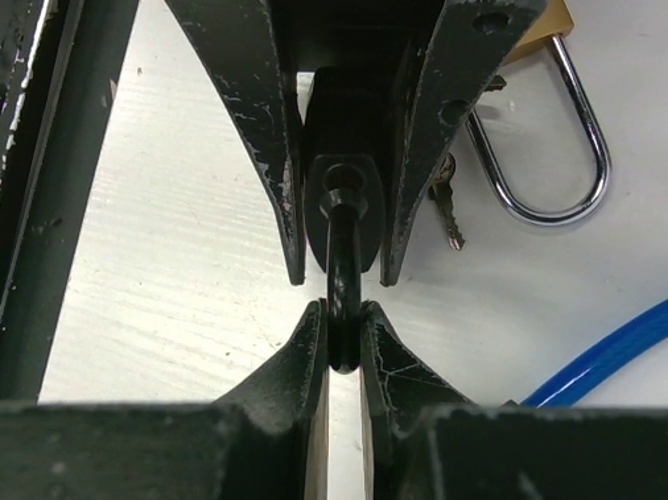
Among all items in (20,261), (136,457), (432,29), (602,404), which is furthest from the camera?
(20,261)

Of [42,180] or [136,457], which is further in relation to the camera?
[42,180]

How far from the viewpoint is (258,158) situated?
148mm

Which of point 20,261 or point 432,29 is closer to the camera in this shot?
point 432,29

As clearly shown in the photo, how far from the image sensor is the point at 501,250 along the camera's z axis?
0.203 meters

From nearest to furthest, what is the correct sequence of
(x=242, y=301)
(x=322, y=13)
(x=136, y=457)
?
(x=136, y=457) < (x=322, y=13) < (x=242, y=301)

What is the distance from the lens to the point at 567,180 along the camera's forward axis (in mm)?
200

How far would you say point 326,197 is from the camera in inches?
5.92

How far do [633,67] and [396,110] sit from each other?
11.3 cm

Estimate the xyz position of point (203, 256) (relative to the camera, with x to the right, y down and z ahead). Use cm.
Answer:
(-5.7, 0.3, 22.8)

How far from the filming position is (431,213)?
8.25 inches

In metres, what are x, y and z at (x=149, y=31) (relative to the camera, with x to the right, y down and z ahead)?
(-0.085, -0.101, 0.240)

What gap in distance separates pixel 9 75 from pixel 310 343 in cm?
23.3

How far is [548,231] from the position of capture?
0.200 m

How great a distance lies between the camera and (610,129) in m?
0.198

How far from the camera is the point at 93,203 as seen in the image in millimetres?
241

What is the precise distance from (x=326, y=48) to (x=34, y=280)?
0.199 metres

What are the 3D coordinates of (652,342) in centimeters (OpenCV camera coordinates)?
(11.5, 3.3, 17.9)

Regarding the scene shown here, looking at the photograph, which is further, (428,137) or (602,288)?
(602,288)

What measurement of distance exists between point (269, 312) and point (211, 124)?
3.43 inches

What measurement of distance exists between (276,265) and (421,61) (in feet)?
0.396

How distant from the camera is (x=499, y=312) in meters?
0.202

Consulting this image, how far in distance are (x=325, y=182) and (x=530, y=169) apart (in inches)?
3.84
